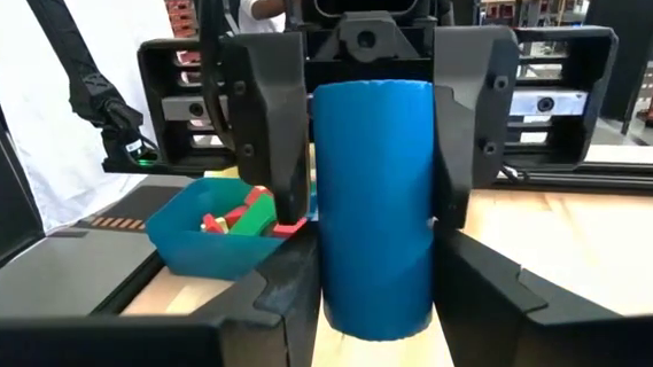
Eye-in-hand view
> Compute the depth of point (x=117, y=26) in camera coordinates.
92.6 in
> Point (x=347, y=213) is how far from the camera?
3.3 in
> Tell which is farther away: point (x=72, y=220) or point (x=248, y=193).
point (x=72, y=220)
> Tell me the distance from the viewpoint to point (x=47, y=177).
83.8 in
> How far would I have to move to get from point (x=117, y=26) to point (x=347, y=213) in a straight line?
110.8 in
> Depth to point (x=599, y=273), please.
15.1 in
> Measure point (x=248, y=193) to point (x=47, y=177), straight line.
87.3 in
